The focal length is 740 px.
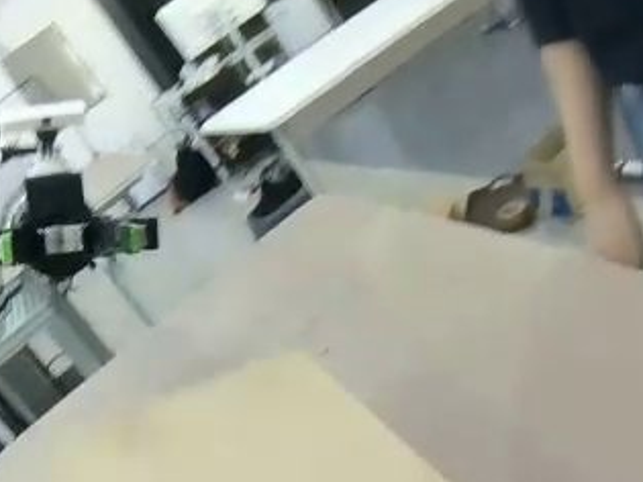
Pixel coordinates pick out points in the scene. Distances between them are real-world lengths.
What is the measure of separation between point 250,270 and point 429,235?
28.0 cm

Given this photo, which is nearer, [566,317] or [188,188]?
[566,317]

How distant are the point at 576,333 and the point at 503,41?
3.958 m

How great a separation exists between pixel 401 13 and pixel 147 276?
8.253 feet

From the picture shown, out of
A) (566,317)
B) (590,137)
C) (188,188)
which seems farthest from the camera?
(188,188)

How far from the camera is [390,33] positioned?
1753 millimetres

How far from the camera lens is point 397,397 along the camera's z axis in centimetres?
55.4

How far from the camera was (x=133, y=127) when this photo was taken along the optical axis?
5.860 meters

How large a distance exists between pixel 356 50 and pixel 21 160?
131.5 centimetres

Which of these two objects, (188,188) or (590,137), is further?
(188,188)

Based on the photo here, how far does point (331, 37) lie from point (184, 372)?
159.3 centimetres

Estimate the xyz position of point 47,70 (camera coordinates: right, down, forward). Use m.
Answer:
(-2.143, -1.395, 5.498)

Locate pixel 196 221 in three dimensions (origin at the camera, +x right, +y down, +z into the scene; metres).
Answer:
(-0.740, -0.120, 4.363)

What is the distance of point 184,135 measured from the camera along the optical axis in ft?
15.849

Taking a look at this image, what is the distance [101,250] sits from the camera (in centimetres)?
59.1

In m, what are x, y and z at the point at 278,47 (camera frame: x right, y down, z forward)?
(-0.262, -1.258, 4.692)

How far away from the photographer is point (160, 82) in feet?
19.343

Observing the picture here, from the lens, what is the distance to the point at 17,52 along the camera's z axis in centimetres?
538.5

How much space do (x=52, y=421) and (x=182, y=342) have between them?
21.5cm

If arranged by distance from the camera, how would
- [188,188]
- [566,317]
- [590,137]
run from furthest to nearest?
[188,188] > [590,137] > [566,317]

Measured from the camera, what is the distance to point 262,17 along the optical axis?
183.61 inches

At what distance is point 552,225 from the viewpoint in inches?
90.73
